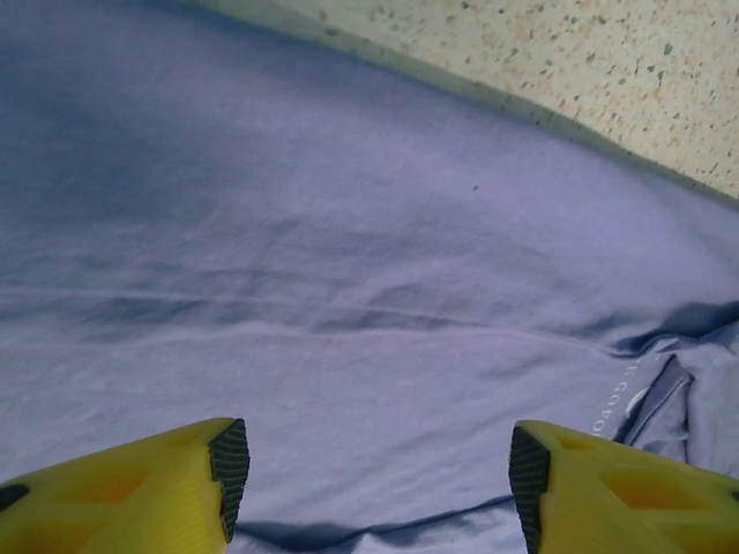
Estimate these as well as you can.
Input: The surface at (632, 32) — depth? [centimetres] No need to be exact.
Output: 16 cm from the camera.
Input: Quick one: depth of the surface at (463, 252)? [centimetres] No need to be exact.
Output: The surface at (463, 252) sits about 17 cm away.
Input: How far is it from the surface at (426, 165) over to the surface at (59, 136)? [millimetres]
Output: Roughly 100 mm in a straight line.
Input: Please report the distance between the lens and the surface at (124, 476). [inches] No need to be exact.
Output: It's 3 in away.
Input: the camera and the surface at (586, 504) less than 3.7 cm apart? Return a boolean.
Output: false
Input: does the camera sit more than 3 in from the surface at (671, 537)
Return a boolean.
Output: false
